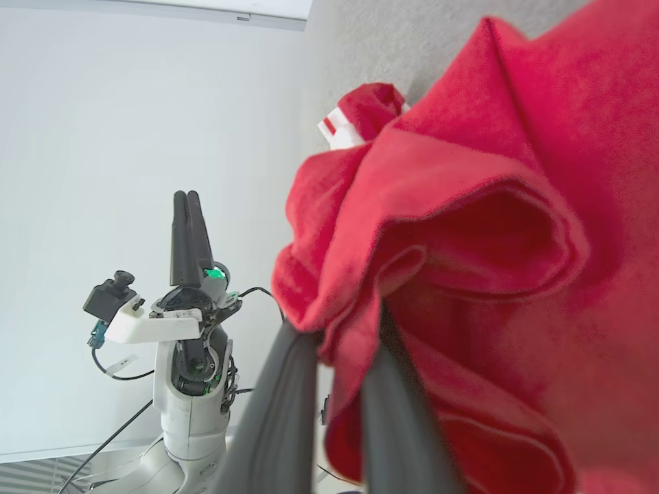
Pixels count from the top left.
[request] Tell me the distance from the viewpoint to the surface at (187, 169). [centimetres] Digits only.
[reply] 78
[request] I need the actual distance from the surface at (21, 375) to the surface at (187, 169), not the on-screen one. [centimetres] Digits only.
[reply] 60
[request] Is the surface at (47, 40) nearer to the camera than the surface at (196, 296), or the other way round?
[reply] surface at (196, 296)
[request] Judging from the image, how far is the surface at (9, 361) from the surface at (86, 371) (centimetres)? Digits only.
[reply] 16
[request] How far is the surface at (9, 361) from me, looking through this camera (centimetres)? Digits only.
[reply] 74
[request] I'd like the distance from the camera to the surface at (282, 115). [centimetres] Digits only.
[reply] 82
[request] Quick check: how far is the surface at (196, 296) from the surface at (282, 115) (centimetres)? Digits only.
[reply] 63
[request] How far away does the surface at (86, 371) sit from the point where this was shot (centimetres)? Digits only.
[reply] 78
